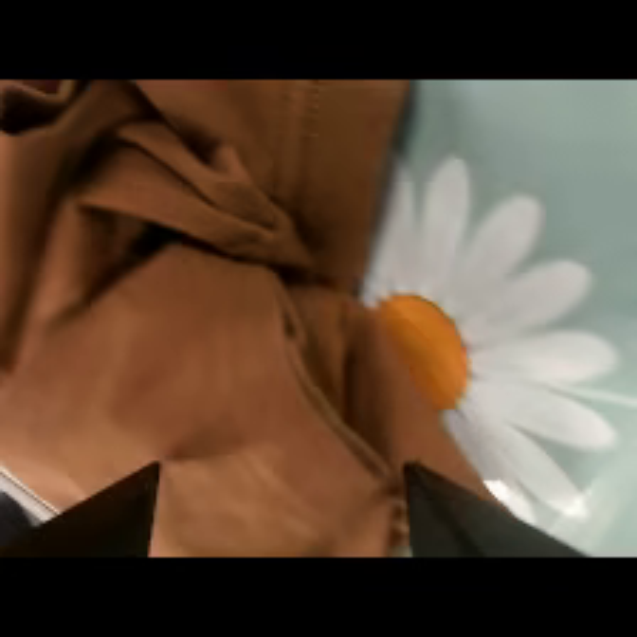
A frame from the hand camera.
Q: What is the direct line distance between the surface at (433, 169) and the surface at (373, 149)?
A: 2.1 centimetres.
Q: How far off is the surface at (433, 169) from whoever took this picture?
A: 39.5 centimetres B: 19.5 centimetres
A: B
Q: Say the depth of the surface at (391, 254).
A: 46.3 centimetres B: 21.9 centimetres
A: B
